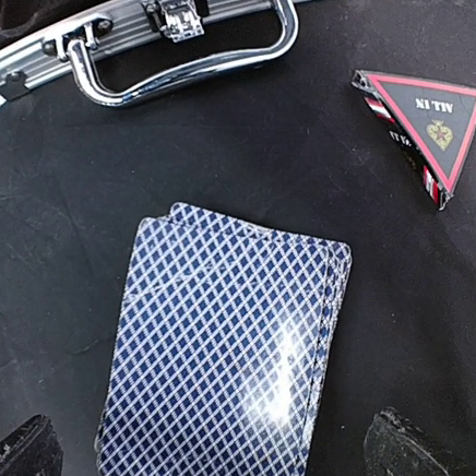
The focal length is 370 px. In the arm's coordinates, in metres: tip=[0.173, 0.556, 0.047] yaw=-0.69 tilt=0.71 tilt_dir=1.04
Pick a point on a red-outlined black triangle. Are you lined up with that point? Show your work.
Red-outlined black triangle: pixel (377, 80)
Where the gripper would land if lowered vertically: (224, 417)
Error right in the image ~ 0.071 m
Error up in the image ~ 0.130 m
Image right, in the arm's axes = (cos(yaw), sin(yaw)) = (cos(-0.69), sin(-0.69)) = (0.771, -0.637)
Image up, in the arm's axes = (-sin(yaw), cos(yaw)) = (0.637, 0.771)
Move = error right * image right + error up * image up = 0.071 * (0.771, -0.637) + 0.130 * (0.637, 0.771) = (0.138, 0.055) m
Goal = tip + move = (0.173, 0.556) + (0.138, 0.055) = (0.311, 0.611) m
Length of the move = sqrt(0.138**2 + 0.055**2) = 0.149 m
Lined up (within 0.02 m)? 0.149 >= 0.02, so no
